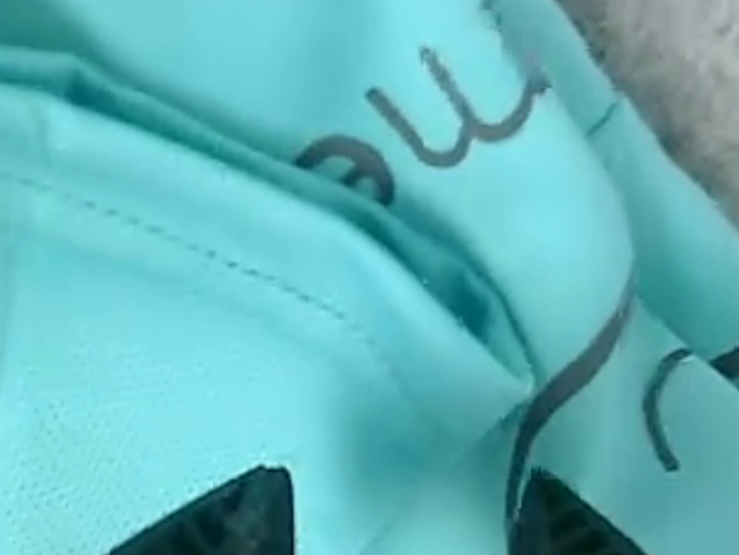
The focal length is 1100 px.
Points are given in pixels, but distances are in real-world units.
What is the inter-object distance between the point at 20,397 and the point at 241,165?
42mm

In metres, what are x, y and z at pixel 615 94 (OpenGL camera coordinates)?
(0.030, 0.022, -0.136)

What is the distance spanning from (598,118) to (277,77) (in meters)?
0.039

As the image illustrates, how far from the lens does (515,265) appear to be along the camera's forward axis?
0.420ft

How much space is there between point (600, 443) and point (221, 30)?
6.7 centimetres

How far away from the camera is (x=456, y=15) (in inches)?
4.76

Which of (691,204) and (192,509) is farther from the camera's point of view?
(691,204)

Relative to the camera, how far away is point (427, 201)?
129mm

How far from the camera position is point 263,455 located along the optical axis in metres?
0.142

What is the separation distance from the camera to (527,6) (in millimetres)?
125

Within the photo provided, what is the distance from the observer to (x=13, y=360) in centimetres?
13.8

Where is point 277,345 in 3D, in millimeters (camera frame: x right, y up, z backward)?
(-11, -9, -137)

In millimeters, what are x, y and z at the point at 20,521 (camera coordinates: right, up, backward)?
(-45, -32, -143)

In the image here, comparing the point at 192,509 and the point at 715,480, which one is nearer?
the point at 192,509

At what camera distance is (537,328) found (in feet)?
0.427

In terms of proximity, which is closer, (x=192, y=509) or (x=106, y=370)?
(x=192, y=509)

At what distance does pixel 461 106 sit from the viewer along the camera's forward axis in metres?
0.124

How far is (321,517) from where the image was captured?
5.72 inches

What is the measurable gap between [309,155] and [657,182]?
0.044 m

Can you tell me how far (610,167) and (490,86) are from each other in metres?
0.024

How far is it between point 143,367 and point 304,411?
21mm
